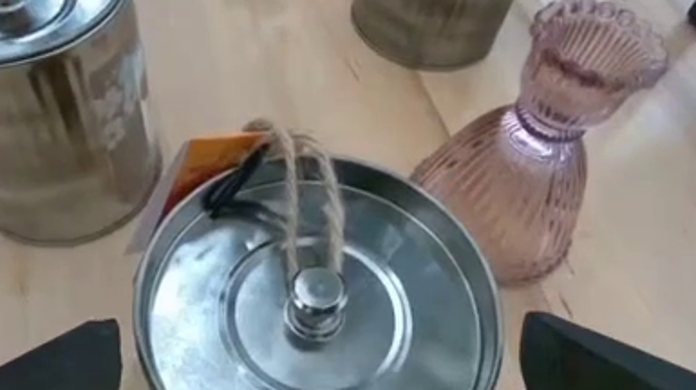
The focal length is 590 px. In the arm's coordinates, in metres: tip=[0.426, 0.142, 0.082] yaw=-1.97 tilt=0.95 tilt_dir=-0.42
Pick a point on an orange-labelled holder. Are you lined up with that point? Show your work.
Orange-labelled holder: at (313, 363)
Going straight down, the gripper lands at: (322, 358)
Error right in the image: about -0.002 m
Error up in the image: about -0.002 m
Image right, in the arm's axes = (cos(yaw), sin(yaw)) = (cos(-1.97), sin(-1.97)) = (-0.389, -0.921)
Image up, in the arm's axes = (-sin(yaw), cos(yaw)) = (0.921, -0.389)
Move = error right * image right + error up * image up = -0.002 * (-0.389, -0.921) + (-0.002) * (0.921, -0.389) = (-0.001, 0.003) m
Target = tip + move = (0.426, 0.142) + (-0.001, 0.003) = (0.425, 0.145) m
Length of the move = sqrt((-0.001)^2 + 0.003^2) = 0.003 m
Lined up (within 0.02 m)? 0.003 < 0.02, so yes
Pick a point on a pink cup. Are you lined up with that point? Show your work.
Pink cup: at (548, 145)
Going straight down, the gripper lands at: (322, 358)
Error right in the image: about 0.083 m
Error up in the image: about 0.089 m
Image right, in the arm's axes = (cos(yaw), sin(yaw)) = (cos(-1.97), sin(-1.97)) = (-0.389, -0.921)
Image up, in the arm's axes = (-sin(yaw), cos(yaw)) = (0.921, -0.389)
Move = error right * image right + error up * image up = 0.083 * (-0.389, -0.921) + 0.089 * (0.921, -0.389) = (0.050, -0.111) m
Target = tip + move = (0.426, 0.142) + (0.050, -0.111) = (0.476, 0.031) m
Length of the move = sqrt(0.050^2 + (-0.111)^2) = 0.122 m
Lined up (within 0.02 m)? 0.122 >= 0.02, so no
